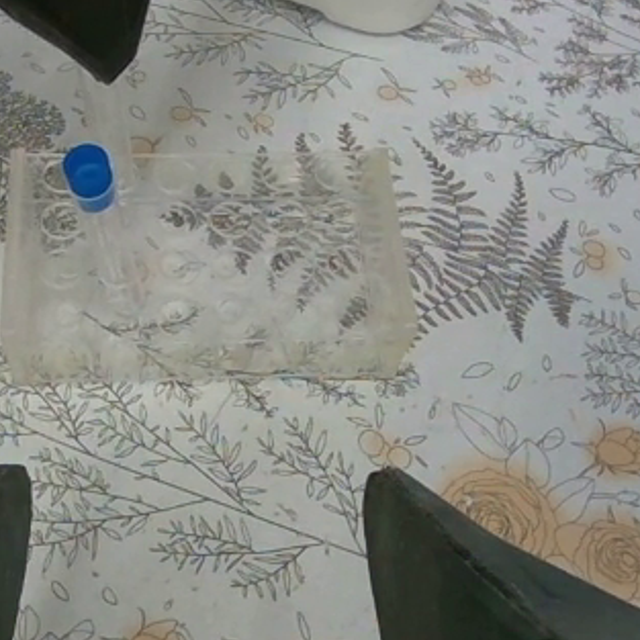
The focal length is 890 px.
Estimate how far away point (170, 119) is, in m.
0.360
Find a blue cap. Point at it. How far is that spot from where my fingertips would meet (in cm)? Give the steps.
Where the fingertips would meet: pixel (195, 489), depth ≈ 14.9 cm
Blue cap: pixel (86, 164), depth ≈ 23.8 cm
Ahead = object depth − fingertip depth = 23.8 − 14.9 = 8.9 cm
Right of the fingertips ≈ -3.0 cm
Down from the fingertips ≈ -7.6 cm
Total distance = √(ahead² + right² + down²) = √(8.9² + (-3.0)² + (-7.6)²) = 12.1 cm
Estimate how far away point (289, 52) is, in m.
0.380
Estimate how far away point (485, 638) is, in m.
0.086
